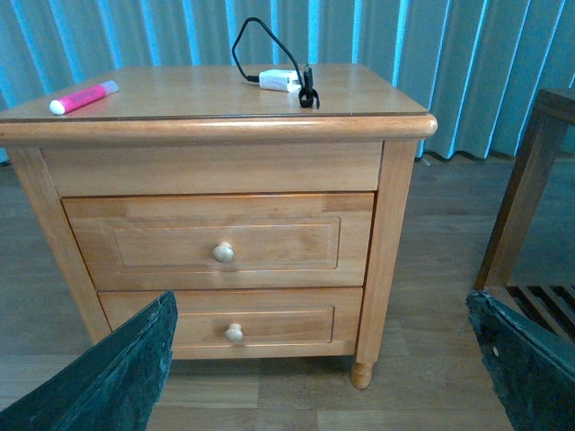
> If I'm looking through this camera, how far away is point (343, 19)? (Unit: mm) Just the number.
1170
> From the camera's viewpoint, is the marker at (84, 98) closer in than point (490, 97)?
Yep.
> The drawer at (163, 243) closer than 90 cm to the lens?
Yep.
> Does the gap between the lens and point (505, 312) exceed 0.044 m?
Yep.
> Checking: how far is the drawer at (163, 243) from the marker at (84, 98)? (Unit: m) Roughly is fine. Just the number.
0.20
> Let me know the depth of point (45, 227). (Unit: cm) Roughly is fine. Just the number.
44
